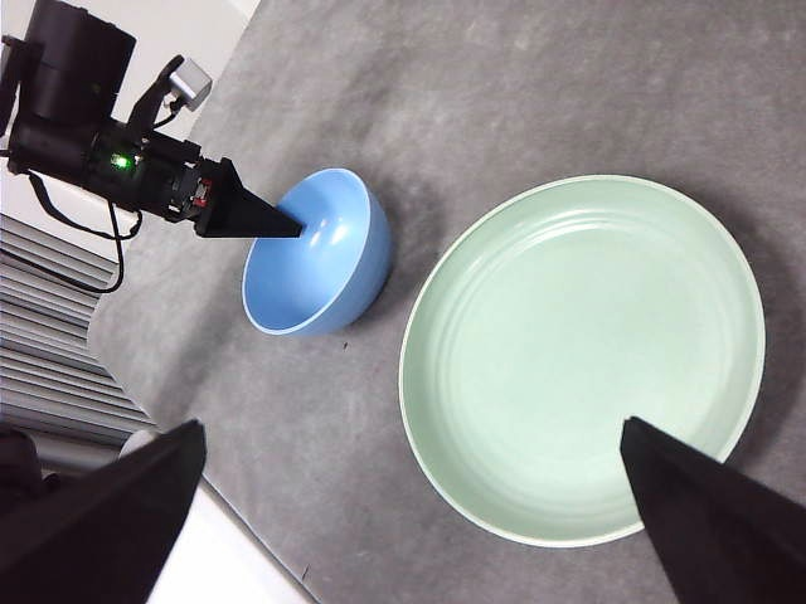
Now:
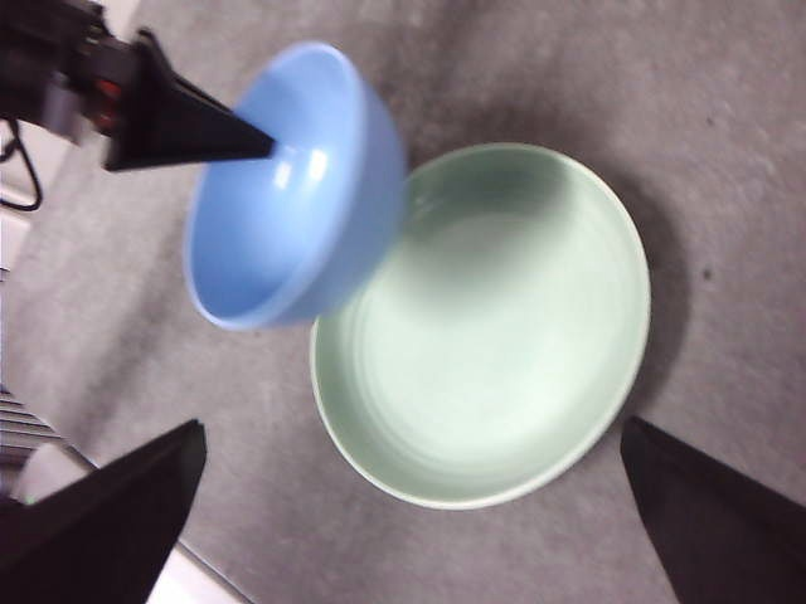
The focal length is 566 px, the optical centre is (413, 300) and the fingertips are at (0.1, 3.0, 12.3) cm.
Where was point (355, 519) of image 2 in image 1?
[433, 541]
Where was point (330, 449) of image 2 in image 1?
[411, 467]
